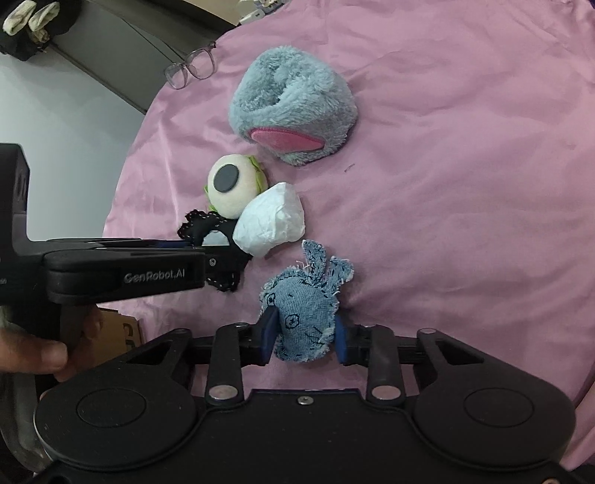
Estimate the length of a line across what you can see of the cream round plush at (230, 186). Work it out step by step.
Physical size: about 5.1 cm
Endpoints: (212, 205), (256, 160)
Size in pixels = sqrt((256 - 212)^2 + (205 - 160)^2) = 63 px
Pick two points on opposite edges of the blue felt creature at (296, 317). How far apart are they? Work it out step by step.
Physical size: about 6.5 cm
Endpoints: (284, 360), (319, 243)
Size in pixels = sqrt((319 - 284)^2 + (360 - 243)^2) = 122 px
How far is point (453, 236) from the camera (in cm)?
13.0
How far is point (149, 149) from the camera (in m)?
0.349
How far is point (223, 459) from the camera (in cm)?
3.7
